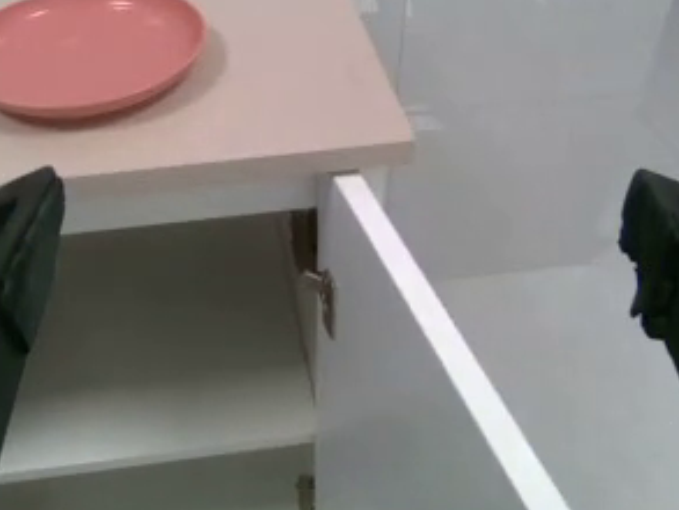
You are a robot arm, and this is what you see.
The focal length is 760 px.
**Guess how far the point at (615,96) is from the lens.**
I'd estimate 50.2 in.

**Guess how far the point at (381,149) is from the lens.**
I'd say 17.7 in.

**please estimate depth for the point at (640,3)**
Around 44.9 in.

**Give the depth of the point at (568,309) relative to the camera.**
About 52.5 in.

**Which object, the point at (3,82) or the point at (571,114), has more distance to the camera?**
That's the point at (571,114).

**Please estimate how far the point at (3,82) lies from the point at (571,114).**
Somewhere around 39.9 in.

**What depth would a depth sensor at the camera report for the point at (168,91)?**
The point at (168,91) sits about 19.3 in away.

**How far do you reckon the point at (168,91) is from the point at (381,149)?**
It's about 5.9 in.

